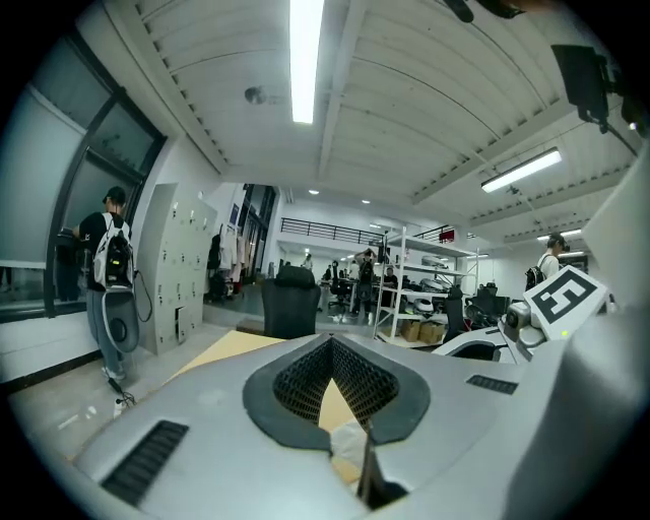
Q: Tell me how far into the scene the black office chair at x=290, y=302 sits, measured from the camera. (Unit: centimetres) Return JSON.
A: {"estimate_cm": 119.4}
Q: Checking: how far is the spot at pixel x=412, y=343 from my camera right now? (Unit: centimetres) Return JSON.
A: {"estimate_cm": 210.8}
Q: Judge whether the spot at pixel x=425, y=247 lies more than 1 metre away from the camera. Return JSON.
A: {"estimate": true}
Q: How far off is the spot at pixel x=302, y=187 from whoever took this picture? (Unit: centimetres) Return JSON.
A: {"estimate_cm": 260.7}
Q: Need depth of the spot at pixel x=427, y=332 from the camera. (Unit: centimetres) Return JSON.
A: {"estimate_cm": 213.2}
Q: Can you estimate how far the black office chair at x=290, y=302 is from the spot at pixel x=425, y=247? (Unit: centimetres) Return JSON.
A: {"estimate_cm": 240.9}
